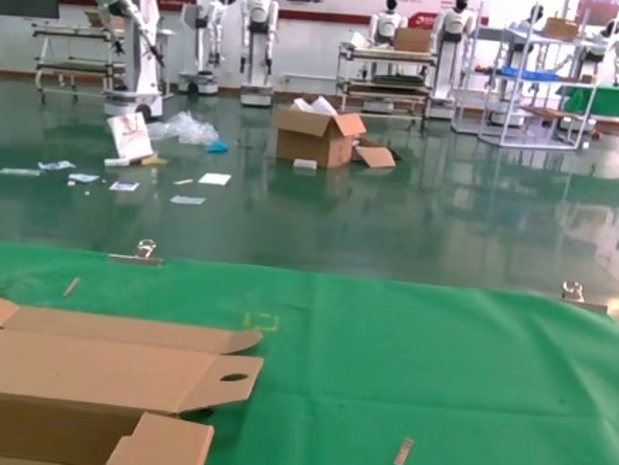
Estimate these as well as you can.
- distance from camera to the spot at pixel column 20, row 383 (cm): 41
- distance camera to the spot at pixel column 6, row 50 (cm): 583
- the spot at pixel column 199, row 193 observed depth (cm): 346
- sensor-to-spot at pixel column 26, row 131 distance (cm): 436
- the spot at pixel column 139, row 233 z-depth (cm): 281
- the spot at pixel column 252, row 227 z distance from camera (cm): 303
- distance camera to the spot at pixel column 135, row 223 (cm): 293
